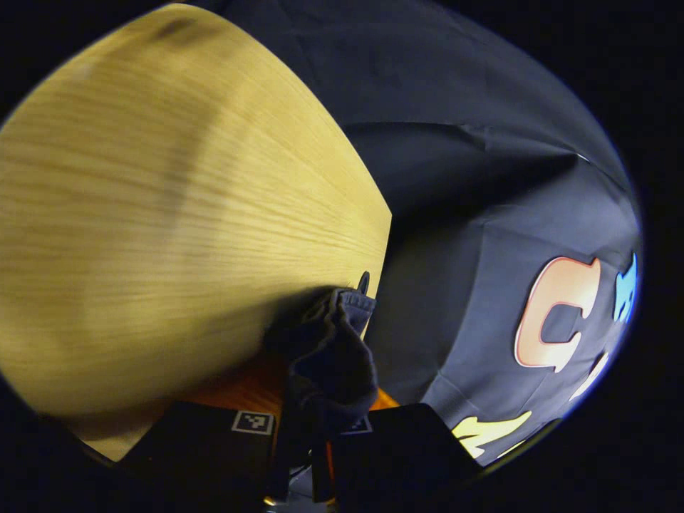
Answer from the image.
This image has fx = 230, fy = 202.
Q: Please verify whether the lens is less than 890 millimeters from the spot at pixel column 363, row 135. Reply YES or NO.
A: YES
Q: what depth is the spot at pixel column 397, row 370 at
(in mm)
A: 397 millimeters
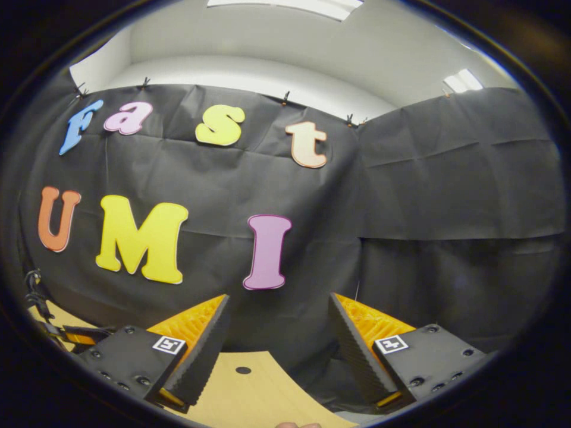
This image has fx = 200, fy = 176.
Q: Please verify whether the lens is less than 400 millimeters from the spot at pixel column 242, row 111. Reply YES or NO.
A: NO
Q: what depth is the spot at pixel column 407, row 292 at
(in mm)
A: 616 millimeters
